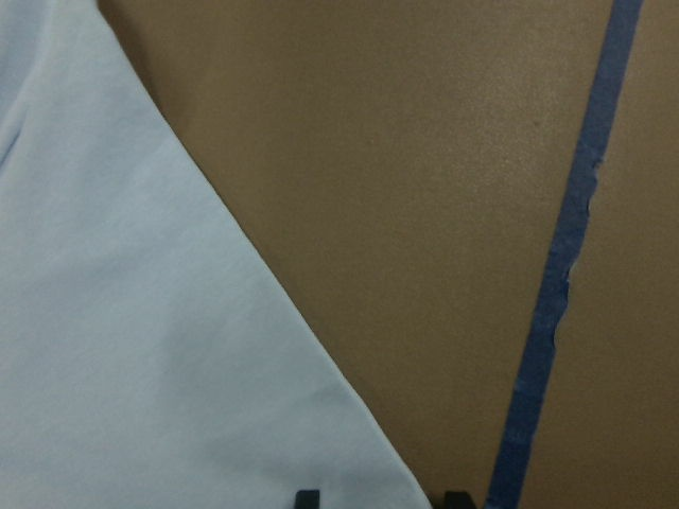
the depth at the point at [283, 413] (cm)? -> 16.6 cm.
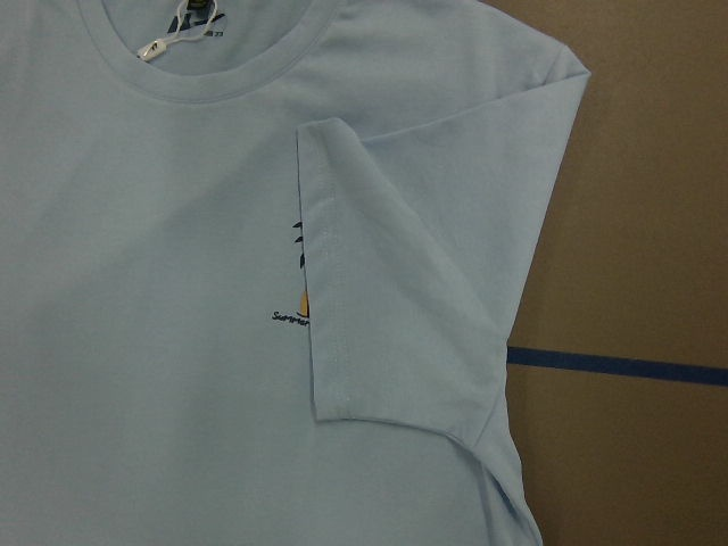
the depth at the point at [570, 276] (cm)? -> 31.1 cm.
